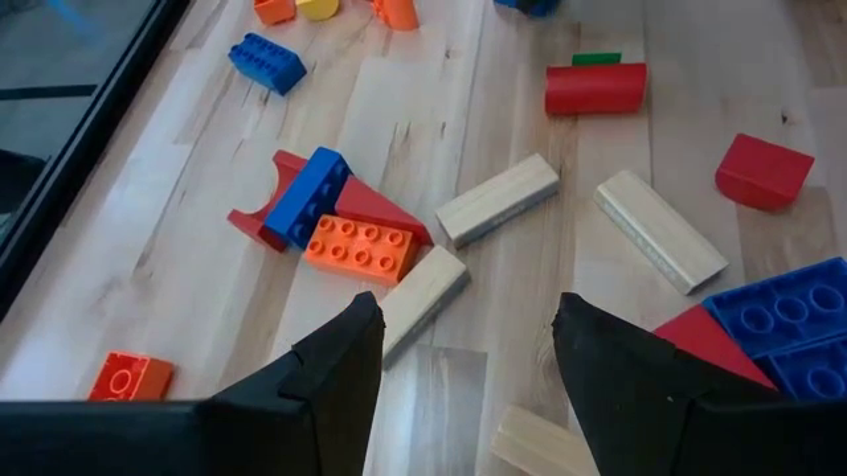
<question>Which sits further from the lens, the red block seen at (762, 171) or the red cylinder?
A: the red block B: the red cylinder</question>
<answer>B: the red cylinder</answer>
<question>Please, the length of the red cylinder?
A: 0.123 metres B: 0.060 metres C: 0.029 metres</question>
<answer>B: 0.060 metres</answer>
<question>How far is the red cylinder seen at (601, 87) located from the red block seen at (762, 171)?
A: 0.102 metres B: 0.056 metres</question>
<answer>A: 0.102 metres</answer>
<question>Give your best guess for how wide the orange block seen at (363, 250) is.
A: 0.007 metres B: 0.015 metres C: 0.003 metres D: 0.033 metres</question>
<answer>D: 0.033 metres</answer>
<question>Not the length, the width: how wide is the red cylinder?
A: 0.006 metres B: 0.014 metres C: 0.029 metres</question>
<answer>C: 0.029 metres</answer>
